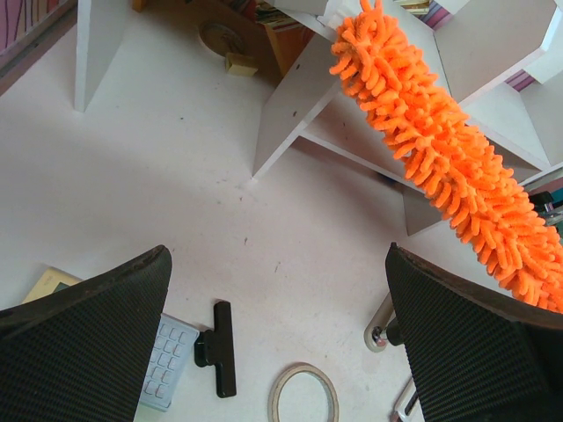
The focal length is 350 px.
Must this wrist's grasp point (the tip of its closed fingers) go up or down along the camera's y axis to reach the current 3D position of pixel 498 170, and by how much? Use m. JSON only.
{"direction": "up", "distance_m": 0.055}

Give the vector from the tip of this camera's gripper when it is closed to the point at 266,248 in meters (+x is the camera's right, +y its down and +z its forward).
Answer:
(-0.020, 0.034, 0.326)

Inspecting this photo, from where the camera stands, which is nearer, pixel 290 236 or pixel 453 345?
pixel 453 345

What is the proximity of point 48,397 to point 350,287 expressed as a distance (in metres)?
0.477

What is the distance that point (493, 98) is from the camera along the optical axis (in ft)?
1.491

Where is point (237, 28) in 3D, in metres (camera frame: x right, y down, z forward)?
(-0.086, -0.349, 0.658)

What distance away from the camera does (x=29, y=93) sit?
0.405 metres

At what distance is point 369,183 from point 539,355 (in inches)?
23.97

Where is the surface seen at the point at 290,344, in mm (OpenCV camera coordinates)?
(11, 167, 431)

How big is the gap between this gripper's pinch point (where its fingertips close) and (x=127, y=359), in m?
0.069

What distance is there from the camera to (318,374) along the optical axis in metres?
0.425

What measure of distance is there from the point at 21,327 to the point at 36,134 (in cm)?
41.3

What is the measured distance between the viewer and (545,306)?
323 mm

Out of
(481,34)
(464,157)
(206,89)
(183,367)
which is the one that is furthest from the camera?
(206,89)

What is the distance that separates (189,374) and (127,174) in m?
0.243

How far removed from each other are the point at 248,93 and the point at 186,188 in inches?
9.19

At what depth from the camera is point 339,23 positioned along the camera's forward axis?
315 mm

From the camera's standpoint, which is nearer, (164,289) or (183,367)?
(164,289)

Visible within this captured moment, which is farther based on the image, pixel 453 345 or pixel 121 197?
pixel 121 197

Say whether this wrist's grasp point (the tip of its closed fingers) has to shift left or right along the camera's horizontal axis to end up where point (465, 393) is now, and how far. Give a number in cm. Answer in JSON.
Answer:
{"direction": "right", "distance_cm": 4.7}

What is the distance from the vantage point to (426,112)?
0.985 feet

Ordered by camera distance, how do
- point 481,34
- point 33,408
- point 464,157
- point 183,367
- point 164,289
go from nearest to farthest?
1. point 33,408
2. point 164,289
3. point 464,157
4. point 183,367
5. point 481,34

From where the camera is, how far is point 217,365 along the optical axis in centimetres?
37.1

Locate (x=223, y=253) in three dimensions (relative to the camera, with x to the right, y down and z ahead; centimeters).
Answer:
(-7.5, 5.5, 44.0)

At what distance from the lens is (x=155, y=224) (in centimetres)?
41.3

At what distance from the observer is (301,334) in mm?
444

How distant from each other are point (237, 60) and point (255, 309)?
414 millimetres
